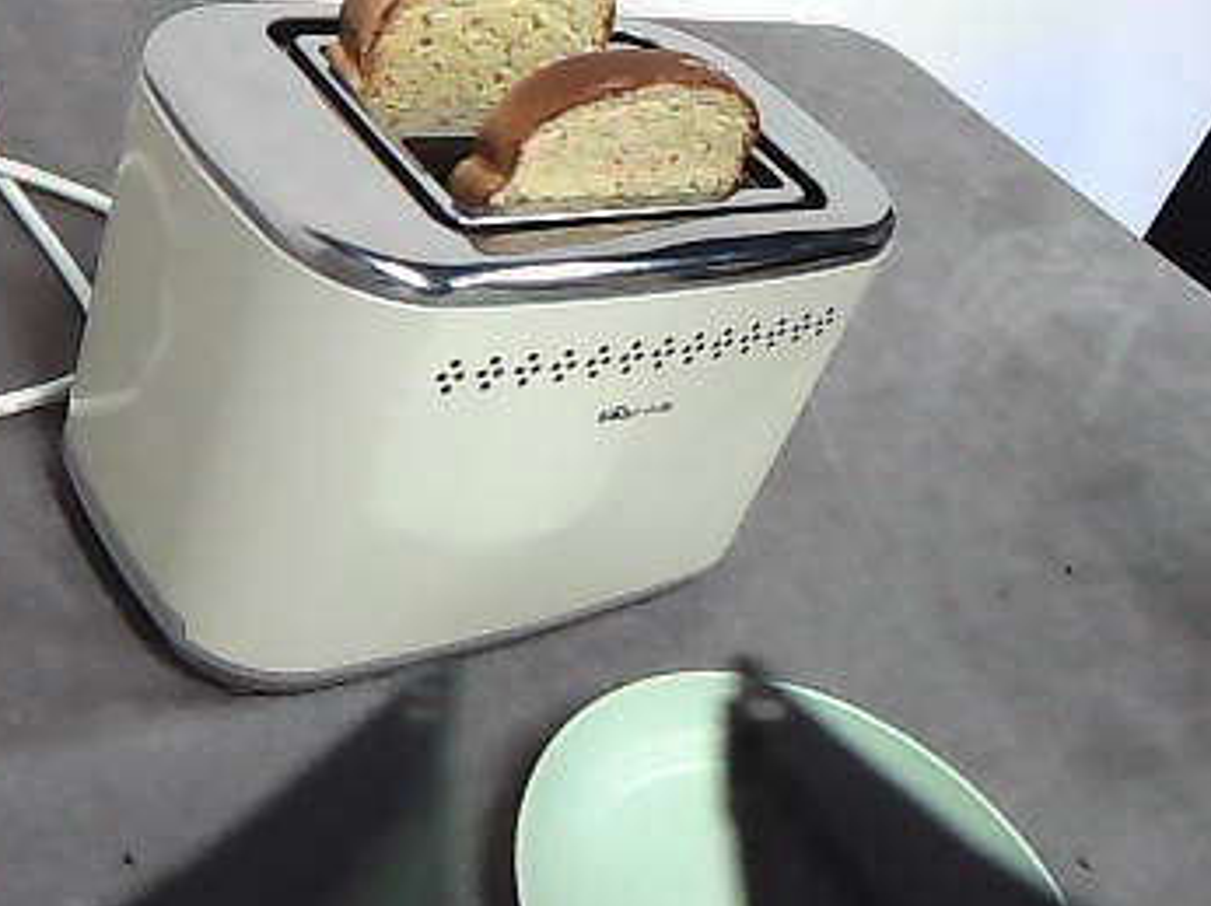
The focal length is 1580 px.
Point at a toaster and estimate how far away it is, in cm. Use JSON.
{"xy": [393, 425], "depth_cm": 44.6}
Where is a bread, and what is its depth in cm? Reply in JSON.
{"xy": [453, 12], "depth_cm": 49.6}
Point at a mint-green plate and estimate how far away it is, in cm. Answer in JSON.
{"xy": [624, 844], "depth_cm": 50.7}
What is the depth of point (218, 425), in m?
0.458
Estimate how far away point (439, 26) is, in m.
0.495
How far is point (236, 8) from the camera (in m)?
0.499
